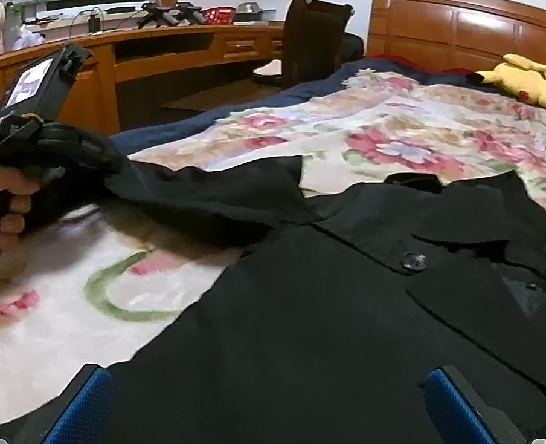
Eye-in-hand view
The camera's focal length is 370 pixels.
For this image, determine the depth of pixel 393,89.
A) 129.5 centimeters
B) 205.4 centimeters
A) 129.5 centimeters
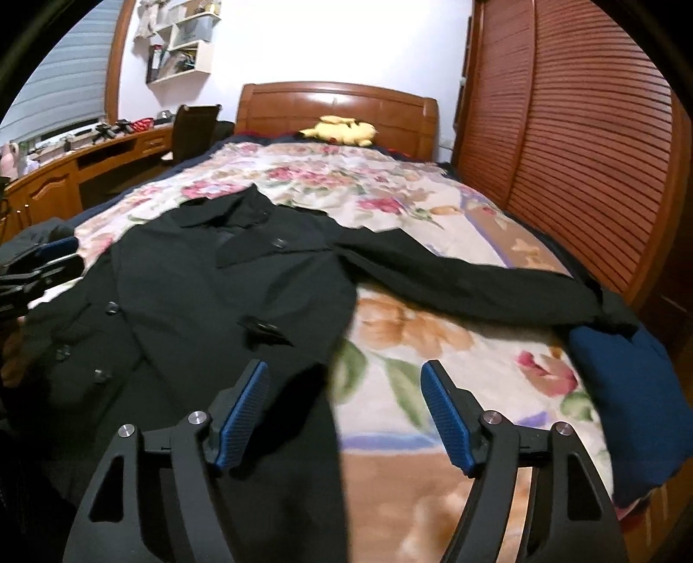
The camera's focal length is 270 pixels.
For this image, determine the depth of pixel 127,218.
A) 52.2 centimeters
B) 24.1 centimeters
A) 52.2 centimeters
